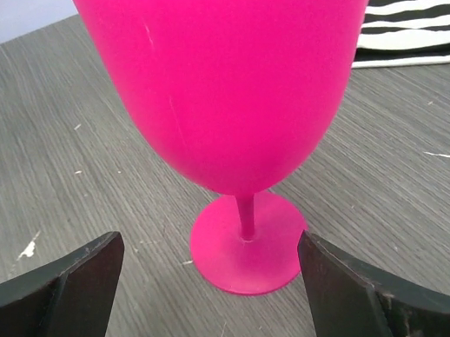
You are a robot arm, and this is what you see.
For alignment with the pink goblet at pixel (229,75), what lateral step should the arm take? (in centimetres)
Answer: Right by 0.6 centimeters
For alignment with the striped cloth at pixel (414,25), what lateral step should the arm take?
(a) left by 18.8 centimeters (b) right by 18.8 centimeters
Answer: b
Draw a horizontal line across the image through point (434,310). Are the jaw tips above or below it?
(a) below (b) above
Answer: b
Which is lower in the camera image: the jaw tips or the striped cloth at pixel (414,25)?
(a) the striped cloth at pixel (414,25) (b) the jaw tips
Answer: b
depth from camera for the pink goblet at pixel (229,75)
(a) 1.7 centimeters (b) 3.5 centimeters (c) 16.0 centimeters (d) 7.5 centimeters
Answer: d
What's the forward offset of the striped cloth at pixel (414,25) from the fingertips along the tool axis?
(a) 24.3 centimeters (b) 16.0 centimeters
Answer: a
